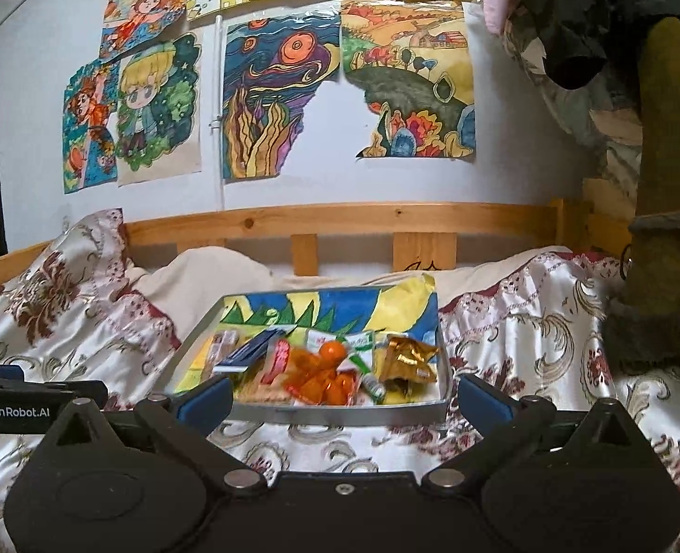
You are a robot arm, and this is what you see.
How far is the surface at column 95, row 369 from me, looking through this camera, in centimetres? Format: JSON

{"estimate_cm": 37.6}

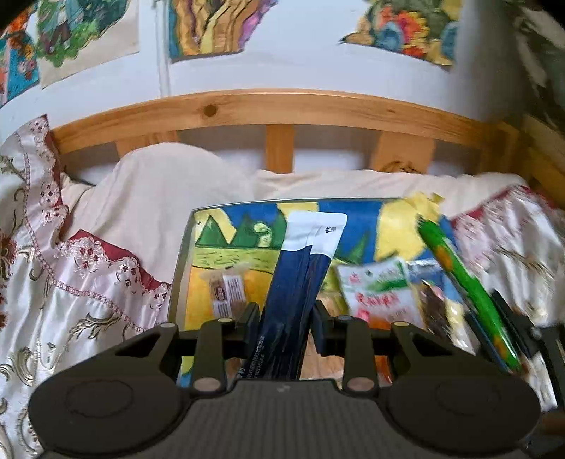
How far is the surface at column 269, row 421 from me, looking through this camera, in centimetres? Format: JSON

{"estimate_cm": 4.5}

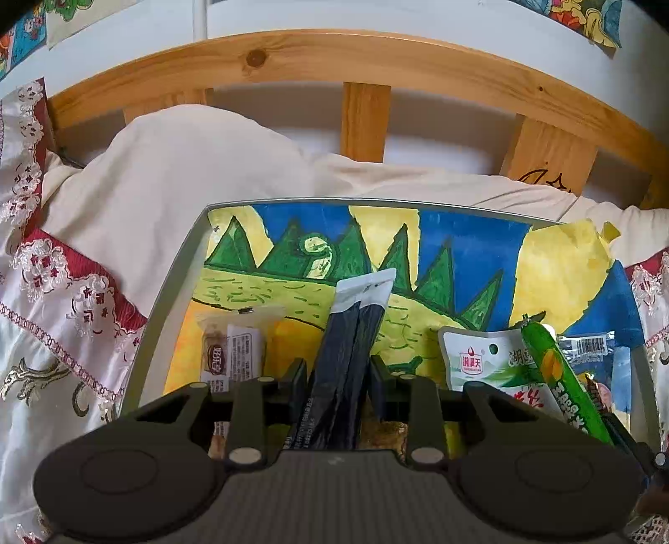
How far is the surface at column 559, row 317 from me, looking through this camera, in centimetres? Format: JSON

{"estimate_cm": 19.7}

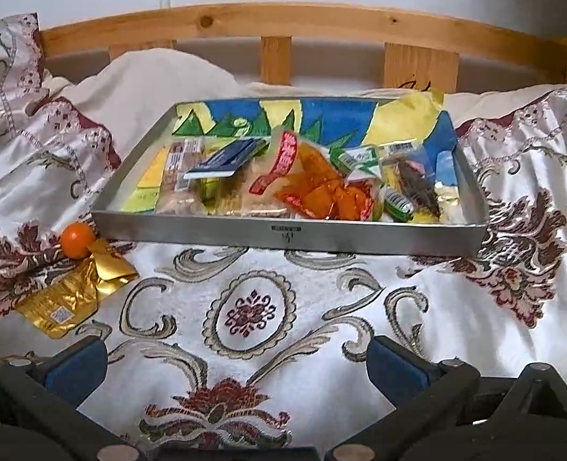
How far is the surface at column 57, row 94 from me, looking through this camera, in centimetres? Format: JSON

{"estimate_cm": 52.5}

